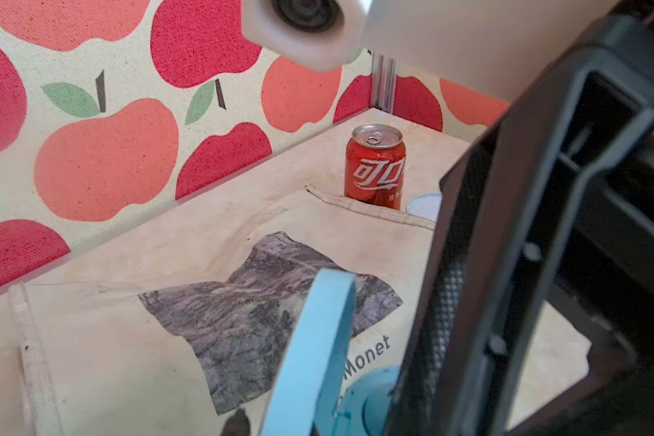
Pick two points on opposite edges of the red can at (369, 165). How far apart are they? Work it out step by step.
Actual size ≈ 6.0 cm
Edge pixels: (346, 163), (403, 168)
Size in the image = √((403 - 346)² + (168 - 163)²) = 57 px
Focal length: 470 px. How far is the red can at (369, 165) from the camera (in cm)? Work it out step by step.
Depth = focal length × actual size / size in the image = 470 × 6.0 / 57 = 49.5 cm
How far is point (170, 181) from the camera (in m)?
0.65
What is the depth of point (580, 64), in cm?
7.2
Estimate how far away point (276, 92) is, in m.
0.74
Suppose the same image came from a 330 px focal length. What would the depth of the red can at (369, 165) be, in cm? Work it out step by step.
Depth = focal length × actual size / size in the image = 330 × 6.0 / 57 = 34.7 cm
